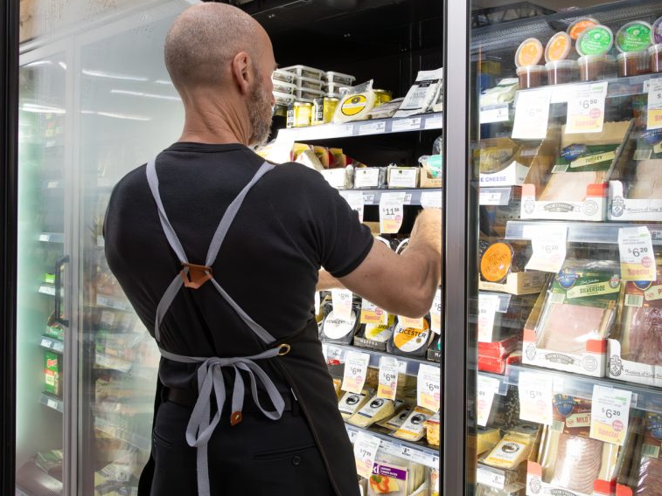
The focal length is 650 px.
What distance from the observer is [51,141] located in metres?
2.17

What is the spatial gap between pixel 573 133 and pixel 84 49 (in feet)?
5.08

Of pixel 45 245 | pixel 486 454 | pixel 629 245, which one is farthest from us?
pixel 45 245

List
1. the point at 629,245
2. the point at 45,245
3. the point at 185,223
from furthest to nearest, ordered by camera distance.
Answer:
1. the point at 45,245
2. the point at 629,245
3. the point at 185,223

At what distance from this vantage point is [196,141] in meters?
1.39

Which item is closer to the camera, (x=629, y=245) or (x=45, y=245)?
(x=629, y=245)

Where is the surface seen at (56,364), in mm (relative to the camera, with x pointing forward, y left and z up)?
(2662, 1106, -468)

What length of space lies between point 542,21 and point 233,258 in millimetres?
1220

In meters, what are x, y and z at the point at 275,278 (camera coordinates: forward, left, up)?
(1.29, 0.11, -0.06)

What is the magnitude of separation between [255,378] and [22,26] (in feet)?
3.80

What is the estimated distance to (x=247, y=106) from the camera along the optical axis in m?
1.45

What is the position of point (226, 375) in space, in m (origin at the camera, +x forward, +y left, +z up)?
(1.36, 0.22, -0.26)

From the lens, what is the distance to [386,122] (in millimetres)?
2167

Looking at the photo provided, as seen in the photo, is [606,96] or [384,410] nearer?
[606,96]

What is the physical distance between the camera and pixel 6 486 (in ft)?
5.20

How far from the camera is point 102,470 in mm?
2454

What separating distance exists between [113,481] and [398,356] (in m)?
1.17

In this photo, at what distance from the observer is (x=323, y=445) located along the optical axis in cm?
137

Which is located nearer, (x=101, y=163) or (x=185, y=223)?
(x=185, y=223)

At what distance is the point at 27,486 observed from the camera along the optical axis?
7.67 feet

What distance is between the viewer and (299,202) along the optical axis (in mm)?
1282

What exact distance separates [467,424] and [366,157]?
1469 millimetres

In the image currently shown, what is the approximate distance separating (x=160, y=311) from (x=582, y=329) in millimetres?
1143
